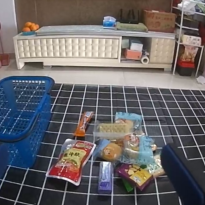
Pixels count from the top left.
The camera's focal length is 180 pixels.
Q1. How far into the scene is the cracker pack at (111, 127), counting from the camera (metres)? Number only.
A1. 0.476

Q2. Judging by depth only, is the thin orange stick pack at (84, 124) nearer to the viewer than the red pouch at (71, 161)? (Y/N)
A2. N.

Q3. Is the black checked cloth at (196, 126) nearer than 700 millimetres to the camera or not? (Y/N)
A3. Y.

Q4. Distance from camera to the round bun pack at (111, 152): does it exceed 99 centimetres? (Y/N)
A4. N.

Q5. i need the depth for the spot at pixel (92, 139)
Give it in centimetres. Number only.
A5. 49.2

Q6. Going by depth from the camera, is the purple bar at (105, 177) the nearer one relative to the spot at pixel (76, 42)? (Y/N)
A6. Y.

